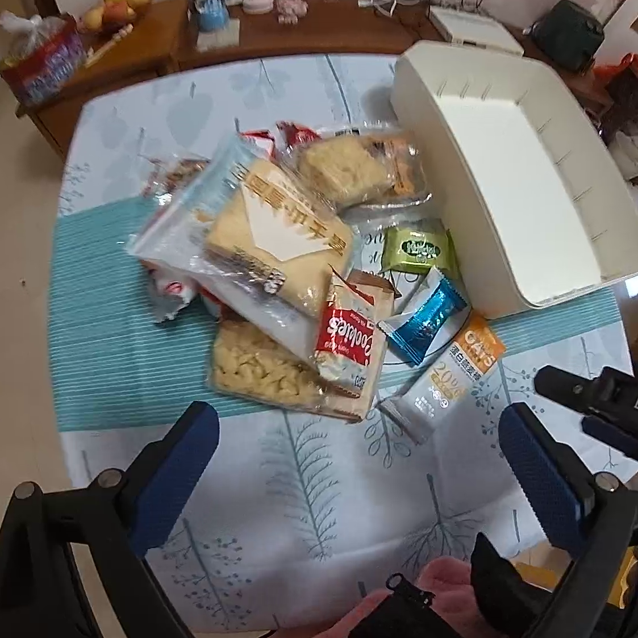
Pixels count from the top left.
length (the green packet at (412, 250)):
69 millimetres
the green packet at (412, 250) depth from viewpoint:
315 millimetres
